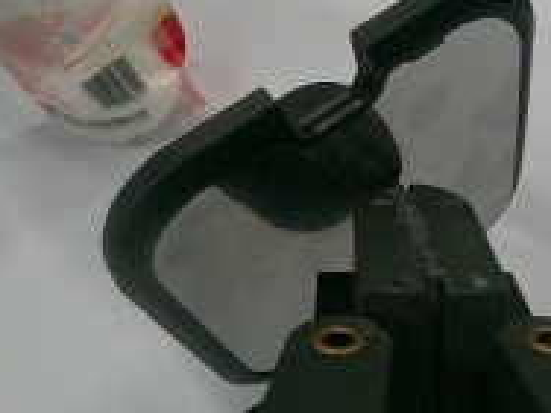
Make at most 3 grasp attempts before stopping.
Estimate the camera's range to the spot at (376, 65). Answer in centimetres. 11.0
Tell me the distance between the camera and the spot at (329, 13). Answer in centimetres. 36.1
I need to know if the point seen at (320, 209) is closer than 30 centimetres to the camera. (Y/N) Y.
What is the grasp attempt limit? 3 attempts
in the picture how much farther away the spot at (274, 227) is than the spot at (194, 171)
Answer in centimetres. 2.5
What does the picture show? A dark gripper with frame-like fingers and a dark rounded object between them is seen over a pale surface, with a whitish package bearing a barcode and a red patch nearby.
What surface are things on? They are on a plain, pale whitish surface.
